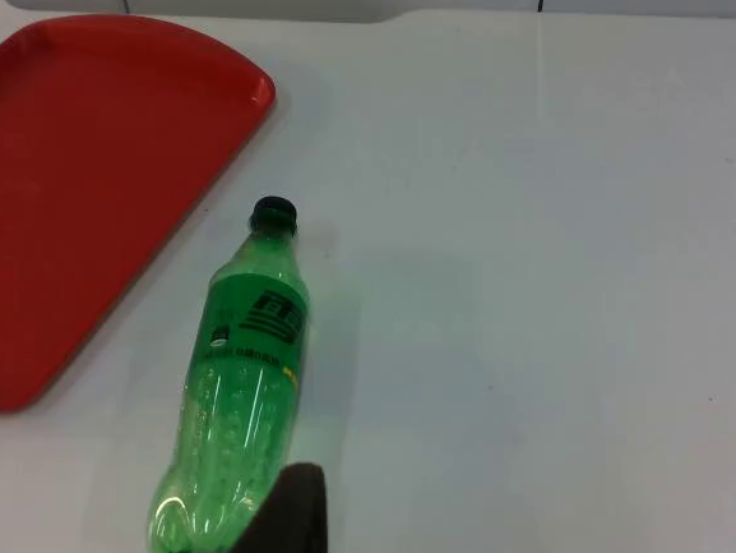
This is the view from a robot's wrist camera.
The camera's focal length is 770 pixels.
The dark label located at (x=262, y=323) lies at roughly 42.3 cm from the camera.
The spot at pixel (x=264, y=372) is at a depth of 40.4 cm.
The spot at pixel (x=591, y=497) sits 41.3 cm from the camera.
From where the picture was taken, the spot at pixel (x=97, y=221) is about 55.5 cm away.
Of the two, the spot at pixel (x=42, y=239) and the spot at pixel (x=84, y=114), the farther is the spot at pixel (x=84, y=114).
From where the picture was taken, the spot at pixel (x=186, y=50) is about 65.5 cm away.
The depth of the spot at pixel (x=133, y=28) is 67.0 cm.
